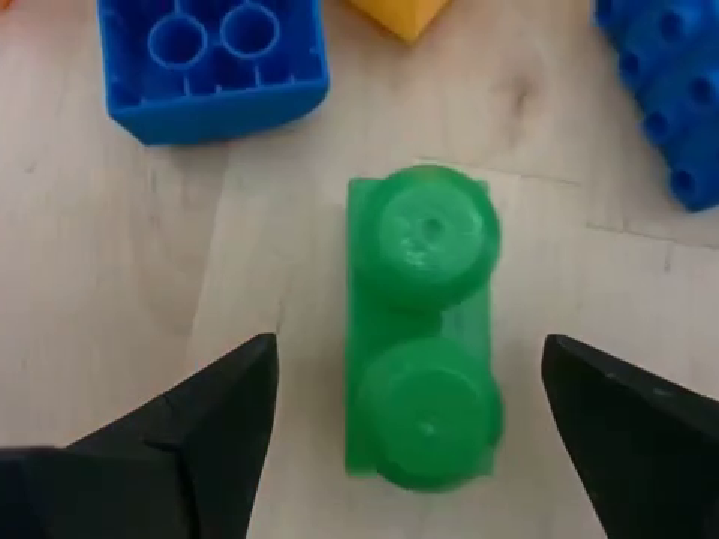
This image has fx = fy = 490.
Question: Tell me how far into the scene the surface at (38, 74) sits, measured from the camera. (in centimeters) Leave out the unit.
Answer: 13.1

Question: Is the green two-stud block at (421, 348) or the surface at (537, 69) the nearer one?
Answer: green two-stud block at (421, 348)

Question: What's the camera-distance offset of the surface at (253, 228) beyond the surface at (626, 440), in centimeters? Leave out the unit.
Answer: 4.8

Question: The surface at (186, 174) is how far from the camera, in centimeters? Leave out the unit.
Answer: 12.7

Question: In the actual world, the green two-stud block at (421, 348) is how far from the surface at (253, 228), in centimeters? Leave out the unit.
Answer: 6.0

Question: Find the real distance, not the image one, between the surface at (626, 440) and the surface at (292, 379). (in centimeters) Leave out the unit.
Answer: 7.4

